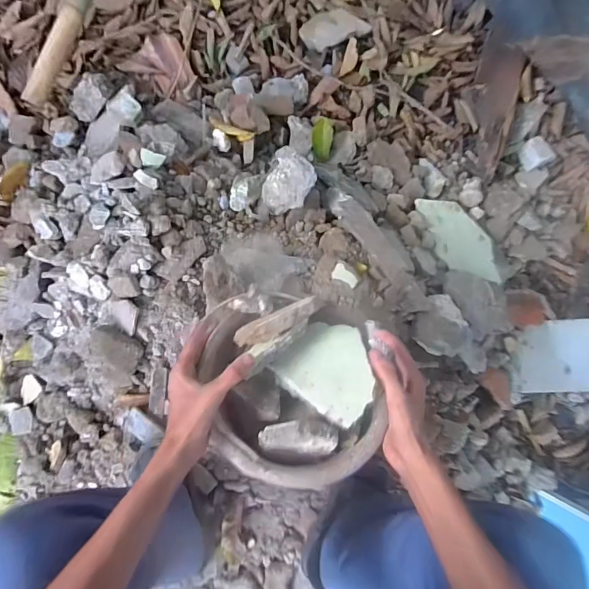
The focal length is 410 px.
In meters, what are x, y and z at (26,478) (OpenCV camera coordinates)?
(-0.569, 0.391, 0.870)

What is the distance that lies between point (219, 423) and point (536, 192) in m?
1.071

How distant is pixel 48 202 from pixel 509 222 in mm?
1061

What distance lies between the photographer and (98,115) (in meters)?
0.938

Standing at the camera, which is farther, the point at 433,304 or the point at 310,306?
the point at 433,304

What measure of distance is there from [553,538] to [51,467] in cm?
85.1

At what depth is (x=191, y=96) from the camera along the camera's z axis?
1.035 metres

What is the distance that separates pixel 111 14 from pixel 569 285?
141.7cm

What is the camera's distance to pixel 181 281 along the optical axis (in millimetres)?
761

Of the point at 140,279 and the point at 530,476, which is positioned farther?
the point at 530,476

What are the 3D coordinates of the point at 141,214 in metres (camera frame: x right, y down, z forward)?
(-0.286, -0.150, 0.767)

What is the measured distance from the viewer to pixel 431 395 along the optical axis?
859mm

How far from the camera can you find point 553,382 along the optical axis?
3.586 ft

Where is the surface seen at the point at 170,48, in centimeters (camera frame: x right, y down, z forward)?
(-31.4, -62.4, 104.0)

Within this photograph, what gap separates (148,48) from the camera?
1036mm

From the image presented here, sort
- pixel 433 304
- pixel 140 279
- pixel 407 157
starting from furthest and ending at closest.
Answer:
1. pixel 407 157
2. pixel 433 304
3. pixel 140 279

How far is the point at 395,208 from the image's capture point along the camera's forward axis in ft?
3.173

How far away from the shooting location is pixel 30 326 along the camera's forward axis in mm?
845

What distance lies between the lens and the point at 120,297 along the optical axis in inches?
29.18

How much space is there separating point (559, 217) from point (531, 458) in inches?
26.95

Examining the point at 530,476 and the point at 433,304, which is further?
the point at 530,476

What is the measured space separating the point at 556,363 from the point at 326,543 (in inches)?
30.56

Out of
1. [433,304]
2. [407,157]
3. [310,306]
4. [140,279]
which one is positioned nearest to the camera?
[310,306]
